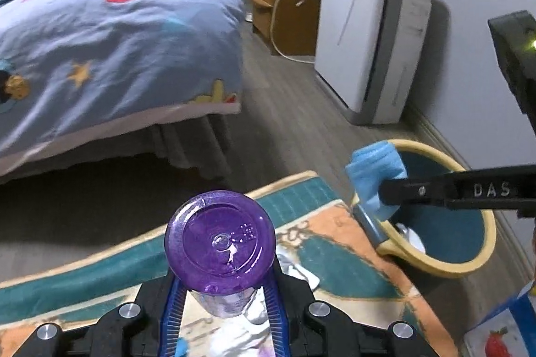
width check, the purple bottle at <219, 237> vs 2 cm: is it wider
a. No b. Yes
b. Yes
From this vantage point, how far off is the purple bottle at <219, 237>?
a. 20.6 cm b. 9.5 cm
b. 9.5 cm
